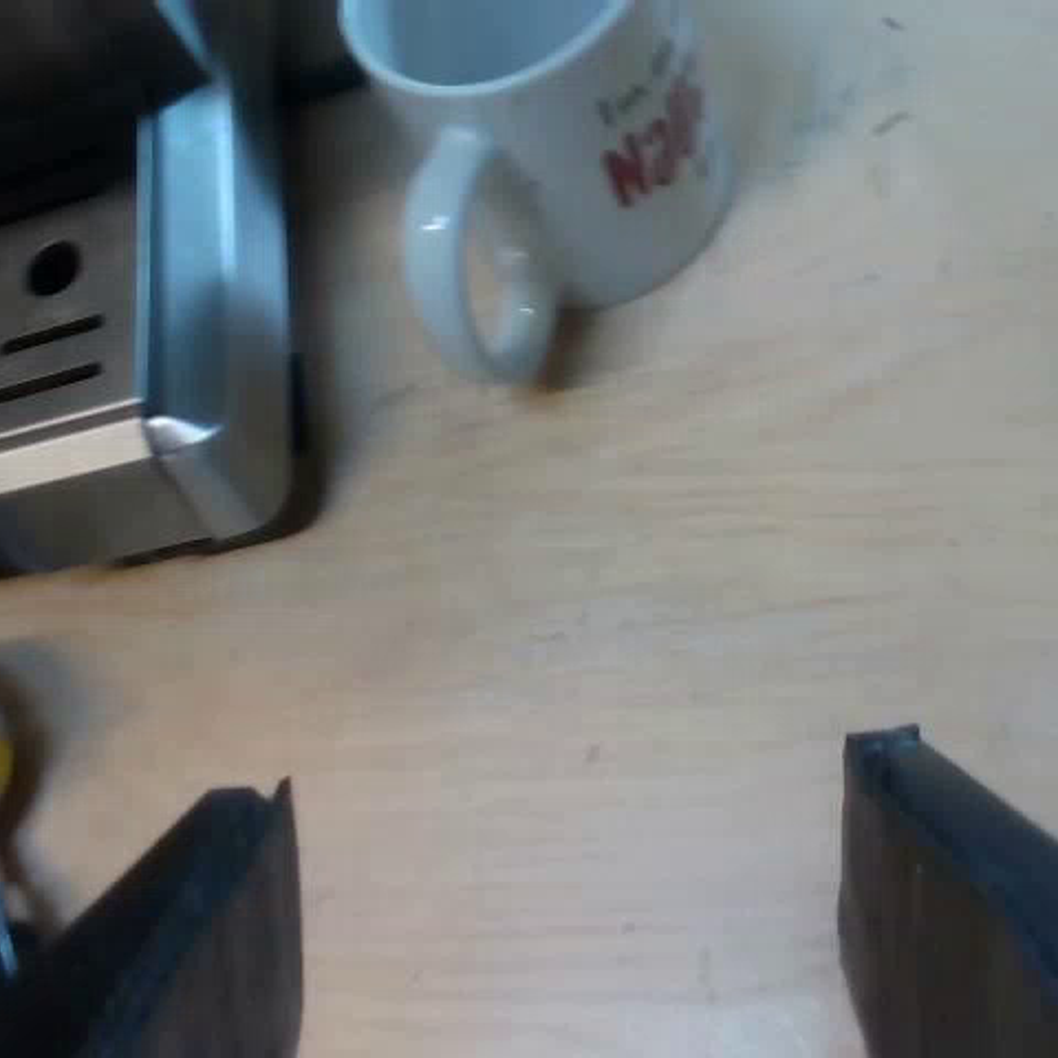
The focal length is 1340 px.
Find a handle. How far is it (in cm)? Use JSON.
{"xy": [463, 166], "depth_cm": 33.0}
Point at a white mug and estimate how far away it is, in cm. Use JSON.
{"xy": [567, 115], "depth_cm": 32.9}
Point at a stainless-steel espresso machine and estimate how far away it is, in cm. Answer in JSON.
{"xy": [54, 384], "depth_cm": 37.8}
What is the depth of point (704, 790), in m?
0.335
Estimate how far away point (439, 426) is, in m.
0.402
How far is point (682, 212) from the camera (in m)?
0.379
